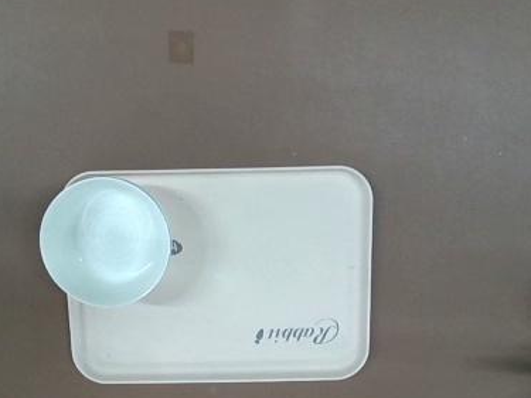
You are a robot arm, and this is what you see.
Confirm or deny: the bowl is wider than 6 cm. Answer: yes
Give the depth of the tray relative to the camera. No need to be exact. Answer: The distance from the camera to the tray is 57 cm.
